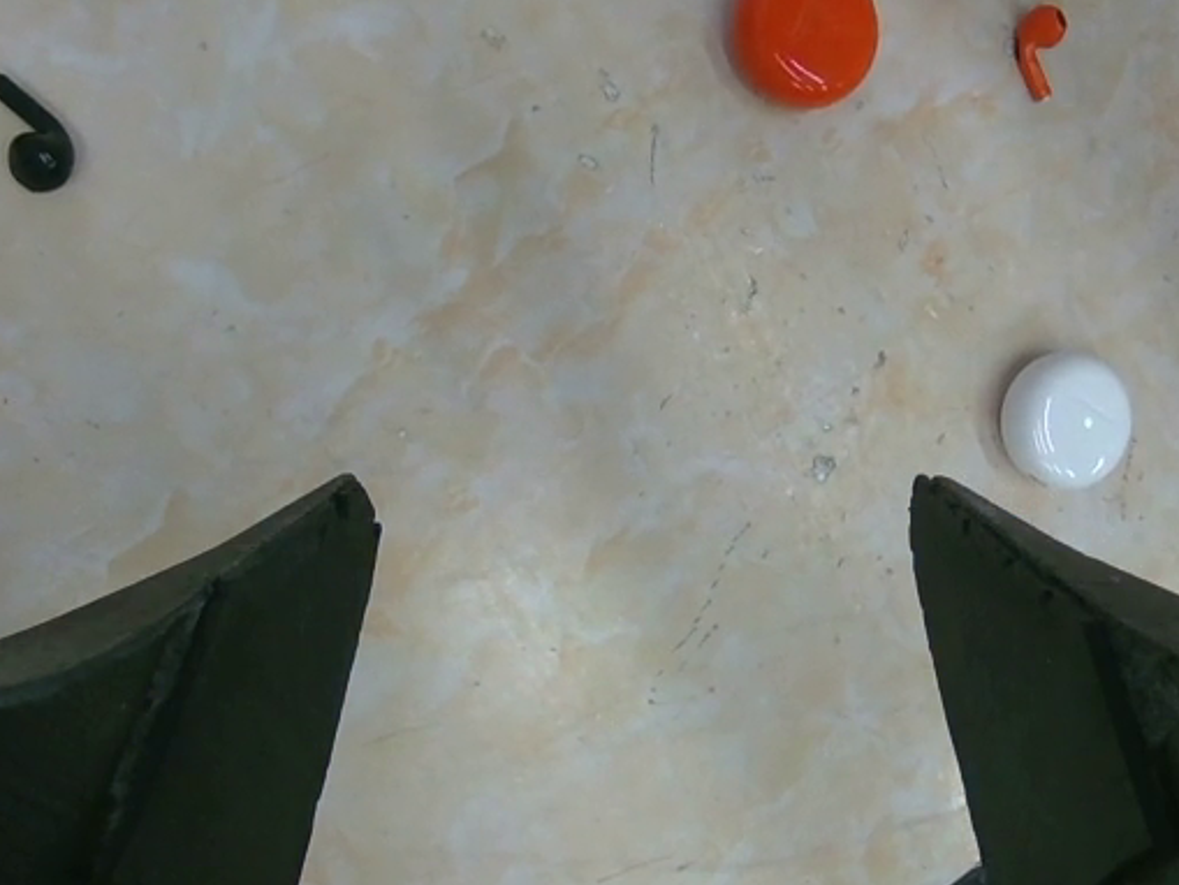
Query: For a two-finger grasp, how wide is the white round case at pixel (1066, 415)?
Result: approximately 1.9 inches
Query: Measure the white round case at pixel (1066, 415) to the red case at pixel (804, 28), straight line.
Result: approximately 6.3 inches
